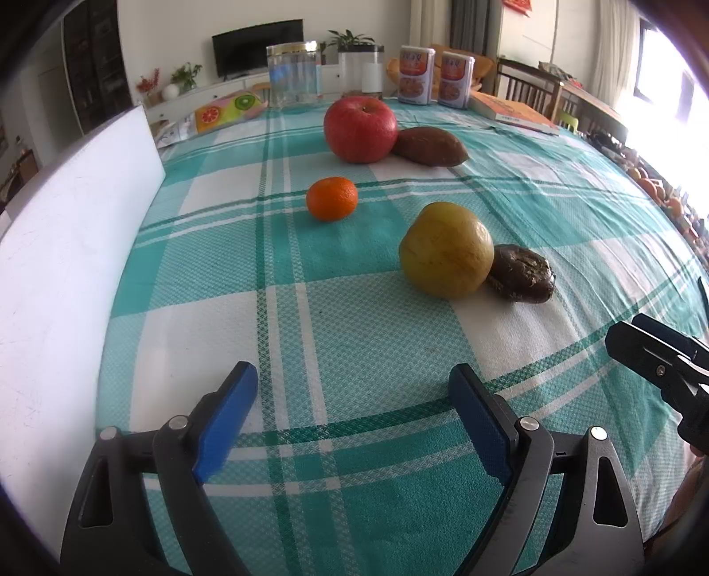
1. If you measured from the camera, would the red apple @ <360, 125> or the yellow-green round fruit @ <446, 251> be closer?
The yellow-green round fruit
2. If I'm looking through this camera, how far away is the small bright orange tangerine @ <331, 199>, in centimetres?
16.5 centimetres
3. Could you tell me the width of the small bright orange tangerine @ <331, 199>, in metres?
0.034 metres
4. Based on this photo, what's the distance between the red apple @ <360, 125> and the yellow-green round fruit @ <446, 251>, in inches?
5.8 inches
